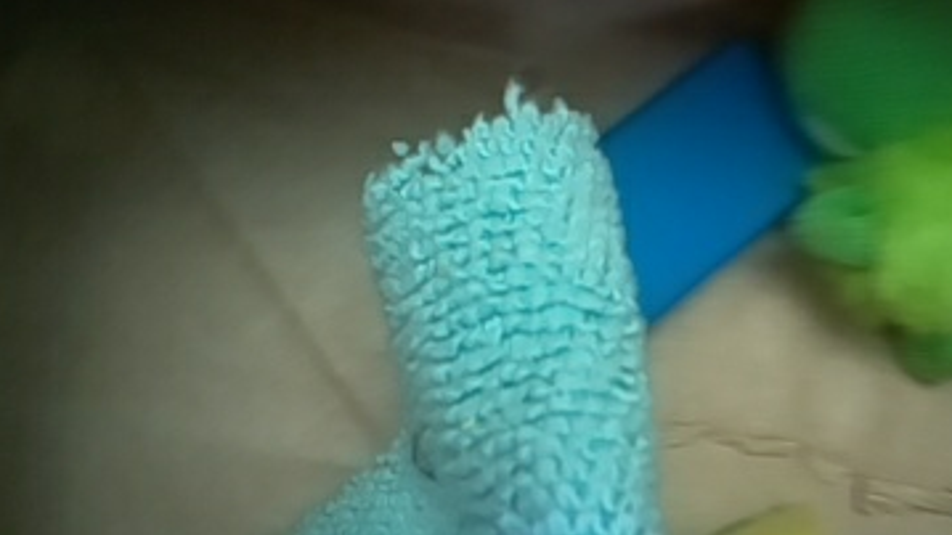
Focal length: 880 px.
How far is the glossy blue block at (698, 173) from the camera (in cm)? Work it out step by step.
Actual span ≈ 2.9 cm
Edges: (647, 103), (750, 242)
Span in pixels = √((750 − 647)² + (242 − 103)²) = 173 px
Depth = focal length × actual span ÷ span in pixels = 880 × 2.9 ÷ 173 = 14.8 cm
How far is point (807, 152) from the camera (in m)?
0.143
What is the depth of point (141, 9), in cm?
14.7
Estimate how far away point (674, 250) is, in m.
0.144
